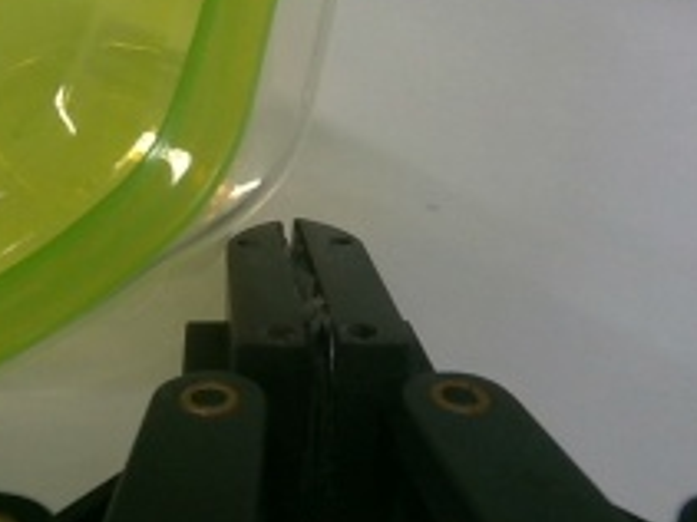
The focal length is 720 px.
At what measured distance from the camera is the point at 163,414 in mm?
68

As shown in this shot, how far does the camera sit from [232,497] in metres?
0.058

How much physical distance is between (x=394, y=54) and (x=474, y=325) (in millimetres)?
54

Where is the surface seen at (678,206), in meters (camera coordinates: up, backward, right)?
(0.009, -0.122, 0.051)

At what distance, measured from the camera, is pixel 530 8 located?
0.137m

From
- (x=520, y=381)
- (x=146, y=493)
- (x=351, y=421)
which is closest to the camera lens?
(x=146, y=493)

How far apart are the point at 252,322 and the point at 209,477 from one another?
24 millimetres

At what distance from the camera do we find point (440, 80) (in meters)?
0.134

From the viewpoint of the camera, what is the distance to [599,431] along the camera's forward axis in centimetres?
11.1

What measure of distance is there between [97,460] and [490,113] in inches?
3.43

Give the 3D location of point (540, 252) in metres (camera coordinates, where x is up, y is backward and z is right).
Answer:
(0.001, -0.121, 0.030)

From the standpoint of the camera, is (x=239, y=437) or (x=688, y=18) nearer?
(x=239, y=437)

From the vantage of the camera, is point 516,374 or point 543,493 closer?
point 543,493

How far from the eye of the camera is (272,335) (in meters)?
0.081

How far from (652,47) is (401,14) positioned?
44 millimetres

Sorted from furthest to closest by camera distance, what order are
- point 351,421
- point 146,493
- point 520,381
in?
point 520,381 → point 351,421 → point 146,493

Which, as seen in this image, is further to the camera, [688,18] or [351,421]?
[688,18]

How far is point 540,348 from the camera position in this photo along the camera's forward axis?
0.116 meters

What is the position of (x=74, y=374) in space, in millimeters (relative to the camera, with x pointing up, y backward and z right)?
(-19, -114, -45)

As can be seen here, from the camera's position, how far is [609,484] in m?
0.108

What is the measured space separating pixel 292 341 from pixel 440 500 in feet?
0.076

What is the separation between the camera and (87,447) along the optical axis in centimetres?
10.3
